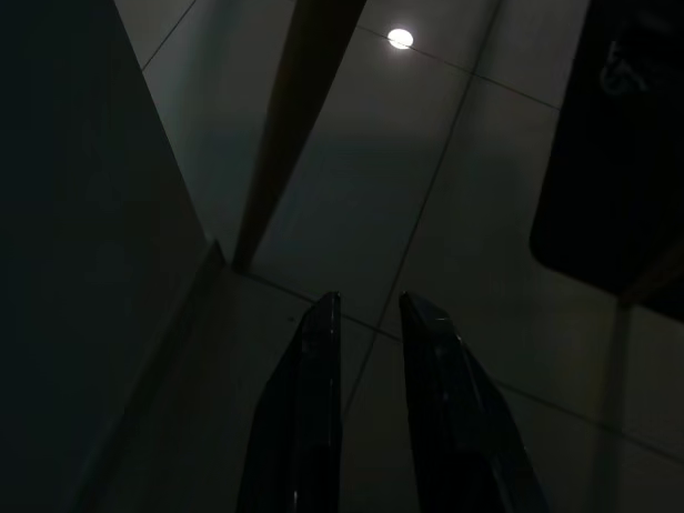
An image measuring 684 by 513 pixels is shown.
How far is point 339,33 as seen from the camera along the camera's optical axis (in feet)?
1.055

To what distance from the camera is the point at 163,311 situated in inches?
22.46

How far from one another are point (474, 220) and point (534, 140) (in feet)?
0.718

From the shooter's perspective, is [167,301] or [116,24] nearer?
[116,24]

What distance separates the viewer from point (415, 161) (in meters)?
0.797

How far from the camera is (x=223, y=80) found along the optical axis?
808mm

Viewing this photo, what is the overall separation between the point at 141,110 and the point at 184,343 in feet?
1.186

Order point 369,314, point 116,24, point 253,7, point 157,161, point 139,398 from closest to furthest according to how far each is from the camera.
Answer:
point 116,24 → point 157,161 → point 139,398 → point 369,314 → point 253,7

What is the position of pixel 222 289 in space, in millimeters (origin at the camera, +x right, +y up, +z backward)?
(-176, -50, -662)

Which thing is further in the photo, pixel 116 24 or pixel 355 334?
pixel 355 334

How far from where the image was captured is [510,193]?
80.6 centimetres

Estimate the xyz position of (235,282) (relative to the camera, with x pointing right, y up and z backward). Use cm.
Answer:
(-15.8, -4.0, -67.0)

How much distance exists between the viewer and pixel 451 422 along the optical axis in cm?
6.9

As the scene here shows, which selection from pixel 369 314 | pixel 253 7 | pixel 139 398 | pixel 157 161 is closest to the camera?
pixel 157 161

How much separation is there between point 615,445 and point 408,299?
77.7 cm

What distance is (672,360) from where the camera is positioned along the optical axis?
2.479 feet

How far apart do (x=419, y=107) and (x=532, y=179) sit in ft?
0.804

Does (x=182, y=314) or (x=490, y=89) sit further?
(x=490, y=89)

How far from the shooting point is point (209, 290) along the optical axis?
65.7 centimetres

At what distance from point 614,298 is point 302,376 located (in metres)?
0.842

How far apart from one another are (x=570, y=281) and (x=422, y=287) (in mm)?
265

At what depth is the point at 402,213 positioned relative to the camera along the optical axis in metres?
0.762

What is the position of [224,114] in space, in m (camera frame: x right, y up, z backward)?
(-0.204, 0.245, -0.784)
